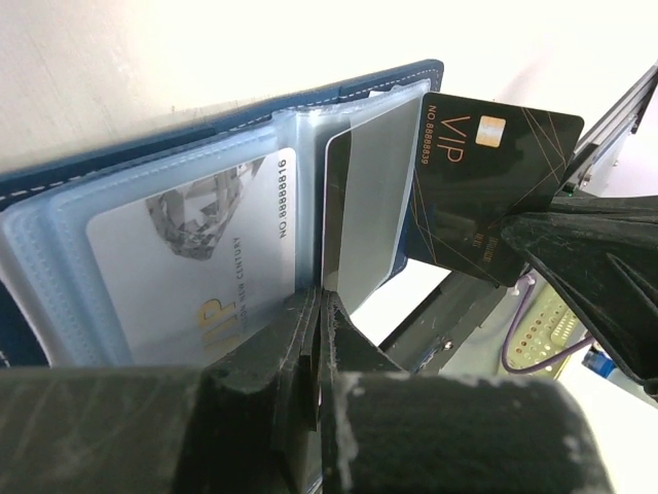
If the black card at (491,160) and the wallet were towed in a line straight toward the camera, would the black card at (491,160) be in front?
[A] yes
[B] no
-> B
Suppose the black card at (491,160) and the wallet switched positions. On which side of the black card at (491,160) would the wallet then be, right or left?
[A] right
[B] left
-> A
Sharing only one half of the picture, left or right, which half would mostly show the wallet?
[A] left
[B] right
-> A
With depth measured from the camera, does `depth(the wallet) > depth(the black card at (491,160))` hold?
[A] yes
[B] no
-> B
